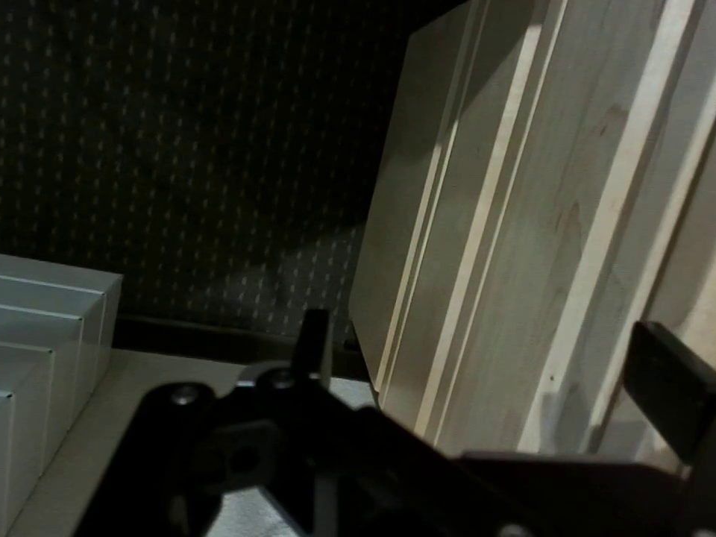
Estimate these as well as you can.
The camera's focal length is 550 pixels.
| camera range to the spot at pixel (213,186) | 86.5 centimeters |
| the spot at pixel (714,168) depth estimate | 18.5 centimeters |
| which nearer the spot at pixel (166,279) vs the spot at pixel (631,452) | The spot at pixel (631,452) |
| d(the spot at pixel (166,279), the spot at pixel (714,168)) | 83.5 centimeters |
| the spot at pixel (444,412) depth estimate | 40.0 centimeters |
